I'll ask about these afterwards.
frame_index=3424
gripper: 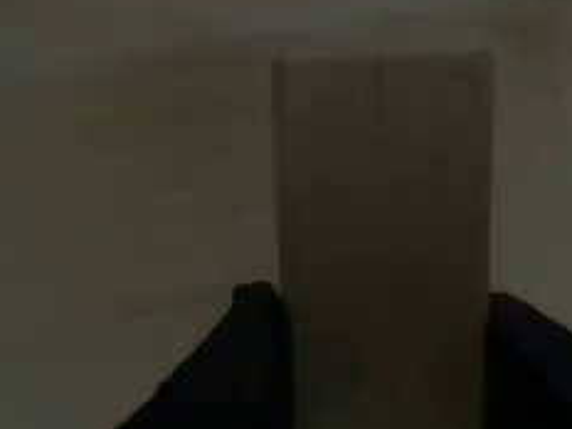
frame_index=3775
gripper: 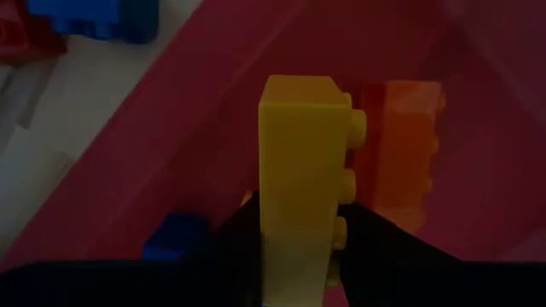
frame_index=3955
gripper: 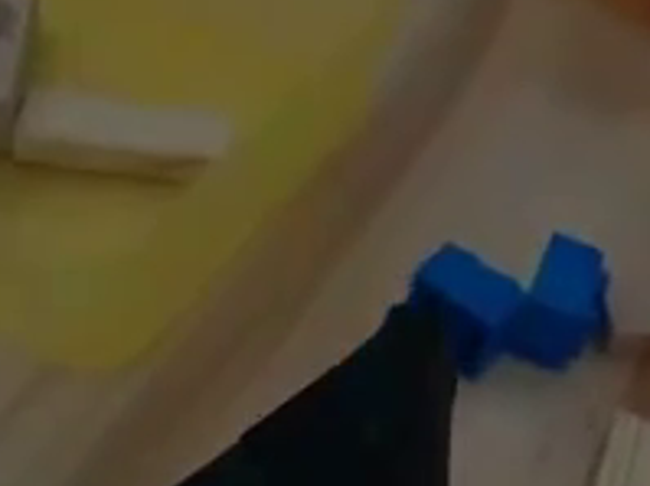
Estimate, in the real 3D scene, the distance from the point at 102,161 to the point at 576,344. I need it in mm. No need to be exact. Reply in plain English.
The segment joining the point at 102,161 and the point at 576,344 has a length of 177 mm.
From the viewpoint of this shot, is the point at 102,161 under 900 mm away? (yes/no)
yes
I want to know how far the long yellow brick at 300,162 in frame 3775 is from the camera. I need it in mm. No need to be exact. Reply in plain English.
The depth of the long yellow brick at 300,162 in frame 3775 is 68 mm.
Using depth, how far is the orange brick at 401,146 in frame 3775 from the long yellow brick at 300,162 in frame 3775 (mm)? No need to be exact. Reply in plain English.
The segment joining the orange brick at 401,146 in frame 3775 and the long yellow brick at 300,162 in frame 3775 has a length of 52 mm.
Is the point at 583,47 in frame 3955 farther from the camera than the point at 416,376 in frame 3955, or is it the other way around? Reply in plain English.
Of the point at 583,47 in frame 3955 and the point at 416,376 in frame 3955, the one sitting further away is the point at 583,47 in frame 3955.
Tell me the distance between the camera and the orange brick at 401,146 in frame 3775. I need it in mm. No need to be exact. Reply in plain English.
The camera sees the orange brick at 401,146 in frame 3775 at a depth of 101 mm.
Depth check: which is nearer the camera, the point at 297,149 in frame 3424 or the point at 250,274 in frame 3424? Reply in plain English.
Checking the point at 297,149 in frame 3424 against the point at 250,274 in frame 3424, the one with less depth is the point at 297,149 in frame 3424.
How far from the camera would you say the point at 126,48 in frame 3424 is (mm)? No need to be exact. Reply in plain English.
The estimated depth of the point at 126,48 in frame 3424 from the camera is 153 mm.
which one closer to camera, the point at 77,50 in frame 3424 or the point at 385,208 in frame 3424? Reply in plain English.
Between the point at 385,208 in frame 3424 and the point at 77,50 in frame 3424, the nearer to the camera turns out to be the point at 385,208 in frame 3424.
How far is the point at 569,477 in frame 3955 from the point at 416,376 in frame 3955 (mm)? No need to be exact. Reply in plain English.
The 3D distance between the point at 569,477 in frame 3955 and the point at 416,376 in frame 3955 comes to 261 mm.
